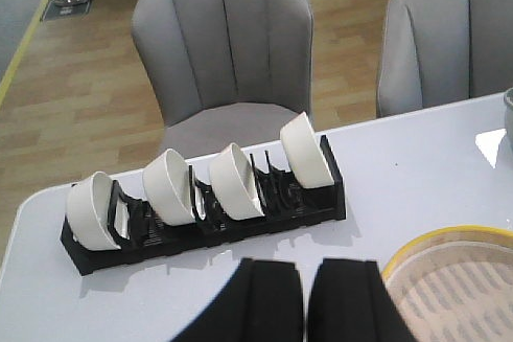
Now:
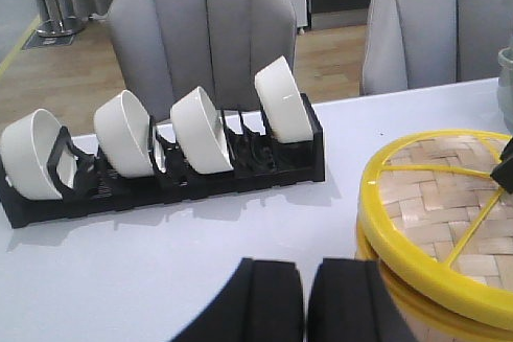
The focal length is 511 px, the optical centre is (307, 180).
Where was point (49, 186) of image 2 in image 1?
[109, 241]
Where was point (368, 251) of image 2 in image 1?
hidden
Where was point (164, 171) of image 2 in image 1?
[204, 217]
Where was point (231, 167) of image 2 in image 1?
[262, 214]
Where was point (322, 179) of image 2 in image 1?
[343, 217]
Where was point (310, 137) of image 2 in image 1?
[331, 184]
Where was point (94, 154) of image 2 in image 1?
[142, 199]
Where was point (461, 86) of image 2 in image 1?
[472, 103]
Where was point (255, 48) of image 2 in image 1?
[273, 46]
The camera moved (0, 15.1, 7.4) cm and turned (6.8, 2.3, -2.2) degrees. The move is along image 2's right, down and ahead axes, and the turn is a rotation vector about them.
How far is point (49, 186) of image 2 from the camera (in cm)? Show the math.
Same point in image 1: (109, 241)
Lens distortion: small
Without the rotation = (109, 241) rotated by (-6.8, -2.3, 2.2) degrees = (77, 297)
Disparity in y = 297 − 186 = 111 px
Pixels from centre = 297 − 180 = 117 px
Depth = (focal length × move down − pixels from centre × move ahead) / disparity = (511 × 15.1 − 117 × 7.4) / 111 = (7716.1 − 865.8) / 111 = 6850.3 / 111 = 61.7 cm
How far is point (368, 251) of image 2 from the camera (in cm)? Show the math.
Same point in image 1: hidden, so can't triangulate
Depth by eye ≈ 39.2 cm
